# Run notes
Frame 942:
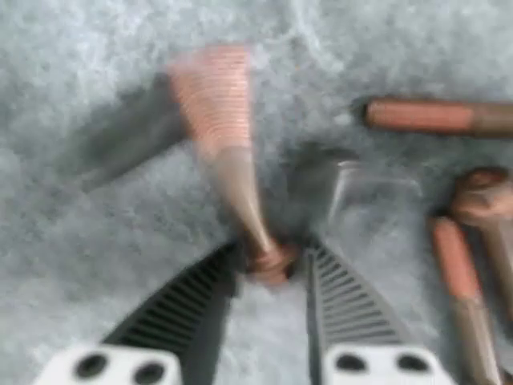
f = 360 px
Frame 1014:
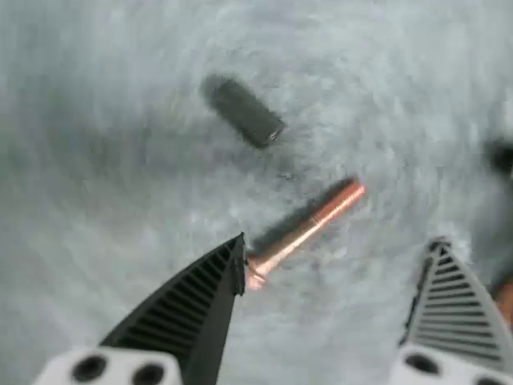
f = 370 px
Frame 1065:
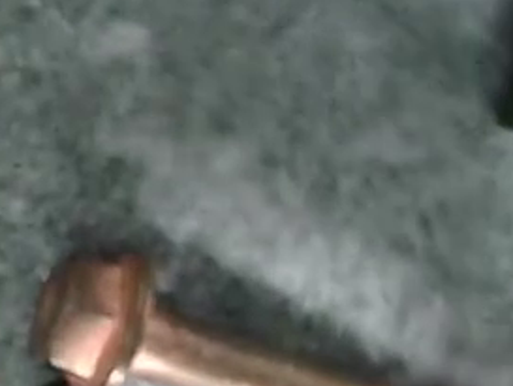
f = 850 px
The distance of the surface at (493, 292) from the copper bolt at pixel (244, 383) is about 4 cm.
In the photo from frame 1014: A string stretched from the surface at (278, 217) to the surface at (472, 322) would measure 10 cm.
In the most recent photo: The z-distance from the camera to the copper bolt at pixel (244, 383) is 11 cm.
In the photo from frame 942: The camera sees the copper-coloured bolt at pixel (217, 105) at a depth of 9 cm.
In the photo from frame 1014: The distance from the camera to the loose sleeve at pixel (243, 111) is 17 cm.
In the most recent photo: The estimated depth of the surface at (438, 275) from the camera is 12 cm.
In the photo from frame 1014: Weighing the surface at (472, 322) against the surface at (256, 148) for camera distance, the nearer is the surface at (472, 322).
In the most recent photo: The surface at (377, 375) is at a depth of 12 cm.
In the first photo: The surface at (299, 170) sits 10 cm from the camera.
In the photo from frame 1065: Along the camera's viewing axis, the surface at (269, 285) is 12 cm out.
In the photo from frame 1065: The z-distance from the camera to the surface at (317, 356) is 12 cm.
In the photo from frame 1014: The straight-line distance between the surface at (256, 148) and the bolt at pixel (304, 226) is 5 cm.
